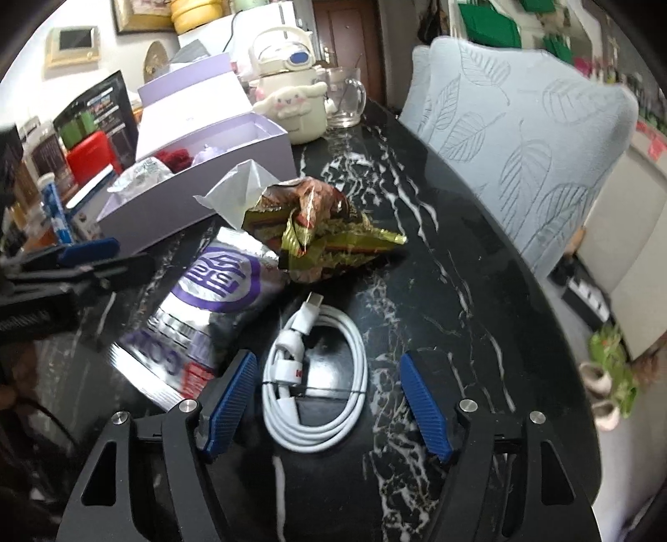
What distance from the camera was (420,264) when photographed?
165 millimetres

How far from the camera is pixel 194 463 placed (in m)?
0.05

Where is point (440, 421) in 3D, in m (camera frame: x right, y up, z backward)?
(0.035, -0.043, -0.067)

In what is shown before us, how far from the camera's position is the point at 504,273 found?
5.97 inches

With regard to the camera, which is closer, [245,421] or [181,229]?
[245,421]

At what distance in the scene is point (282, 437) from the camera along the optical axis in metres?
0.10

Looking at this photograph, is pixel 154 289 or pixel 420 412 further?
pixel 154 289

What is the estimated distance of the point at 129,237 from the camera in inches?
8.10

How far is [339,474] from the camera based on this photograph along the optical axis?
0.09 metres

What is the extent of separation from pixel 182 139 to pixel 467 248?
435 mm

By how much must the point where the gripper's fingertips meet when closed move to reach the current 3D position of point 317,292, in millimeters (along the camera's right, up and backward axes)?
(-8, 32, -31)

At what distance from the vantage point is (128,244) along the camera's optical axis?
0.21 meters

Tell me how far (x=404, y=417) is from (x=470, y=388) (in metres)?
0.04

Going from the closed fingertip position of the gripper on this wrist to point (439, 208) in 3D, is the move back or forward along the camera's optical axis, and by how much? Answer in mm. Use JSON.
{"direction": "forward", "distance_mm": 75}

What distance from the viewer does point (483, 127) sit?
29.7 centimetres

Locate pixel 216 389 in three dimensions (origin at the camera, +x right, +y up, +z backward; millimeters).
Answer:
(-41, -38, -82)

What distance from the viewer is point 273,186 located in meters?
0.13

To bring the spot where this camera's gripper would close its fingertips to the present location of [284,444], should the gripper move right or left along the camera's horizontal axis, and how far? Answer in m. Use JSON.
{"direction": "left", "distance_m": 0.021}

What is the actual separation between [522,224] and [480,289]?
20.5 cm

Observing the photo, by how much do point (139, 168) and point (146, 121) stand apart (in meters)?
0.27

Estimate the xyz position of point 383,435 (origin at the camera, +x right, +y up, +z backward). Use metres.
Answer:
(0.026, -0.069, -0.102)

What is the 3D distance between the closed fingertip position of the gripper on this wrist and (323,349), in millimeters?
7

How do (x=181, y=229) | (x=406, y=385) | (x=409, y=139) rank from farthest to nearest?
(x=409, y=139) → (x=181, y=229) → (x=406, y=385)

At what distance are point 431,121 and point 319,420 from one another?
1.780 ft

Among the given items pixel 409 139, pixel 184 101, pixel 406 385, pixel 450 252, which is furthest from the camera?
pixel 184 101

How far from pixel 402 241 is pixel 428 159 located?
0.18 meters
